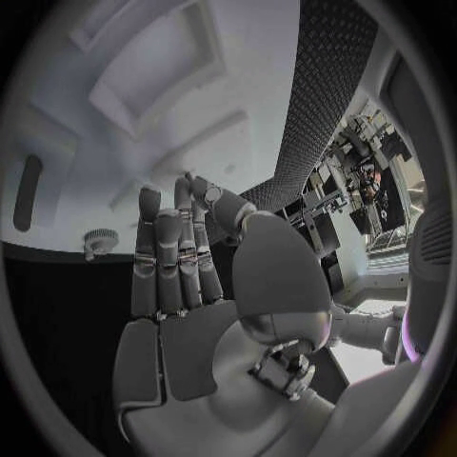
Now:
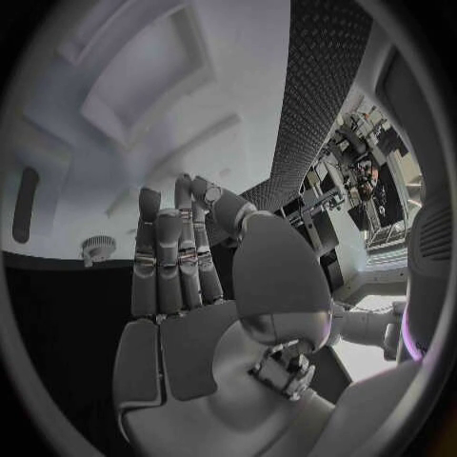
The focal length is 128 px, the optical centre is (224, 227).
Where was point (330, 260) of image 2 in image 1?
[331, 262]
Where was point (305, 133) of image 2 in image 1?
[310, 134]
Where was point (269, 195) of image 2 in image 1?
[272, 195]
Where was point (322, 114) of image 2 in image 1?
[327, 116]
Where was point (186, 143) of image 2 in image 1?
[193, 137]
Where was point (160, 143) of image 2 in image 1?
[167, 136]
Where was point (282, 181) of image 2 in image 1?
[285, 181]
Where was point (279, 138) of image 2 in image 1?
[284, 137]
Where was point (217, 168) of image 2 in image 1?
[223, 165]
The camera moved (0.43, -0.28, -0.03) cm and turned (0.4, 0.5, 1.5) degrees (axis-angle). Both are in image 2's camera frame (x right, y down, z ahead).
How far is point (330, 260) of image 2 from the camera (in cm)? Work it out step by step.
Same point in image 1: (331, 262)
Lens distortion: too large to triangulate
Estimated depth ≈ 299.5 cm
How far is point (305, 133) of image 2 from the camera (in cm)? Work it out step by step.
Same point in image 1: (310, 134)
Lens distortion: too large to triangulate
Estimated depth ≈ 16.7 cm
